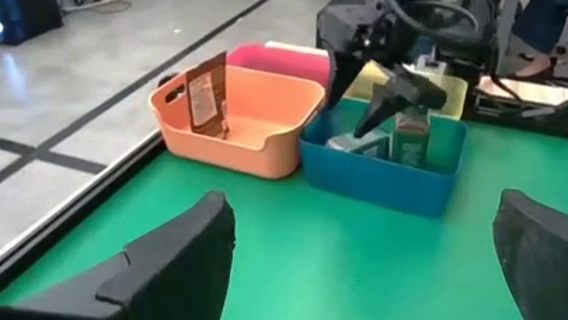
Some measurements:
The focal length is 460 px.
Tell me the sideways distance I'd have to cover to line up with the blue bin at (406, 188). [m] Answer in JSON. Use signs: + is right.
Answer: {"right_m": 0.09}
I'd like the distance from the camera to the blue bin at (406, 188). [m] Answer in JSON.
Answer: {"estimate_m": 0.53}
